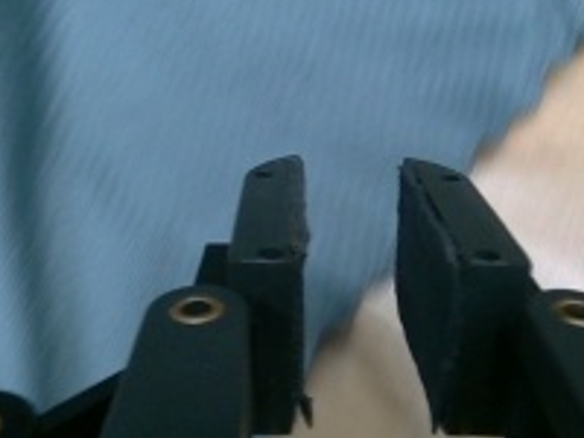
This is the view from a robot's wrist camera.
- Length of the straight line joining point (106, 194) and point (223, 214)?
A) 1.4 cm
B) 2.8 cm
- B
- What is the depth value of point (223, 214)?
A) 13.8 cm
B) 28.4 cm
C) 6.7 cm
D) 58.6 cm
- A
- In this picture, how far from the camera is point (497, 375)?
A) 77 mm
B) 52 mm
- A
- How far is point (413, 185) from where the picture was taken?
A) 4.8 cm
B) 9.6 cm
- B
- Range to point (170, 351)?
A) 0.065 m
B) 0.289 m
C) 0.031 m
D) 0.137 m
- A
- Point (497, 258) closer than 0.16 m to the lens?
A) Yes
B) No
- A
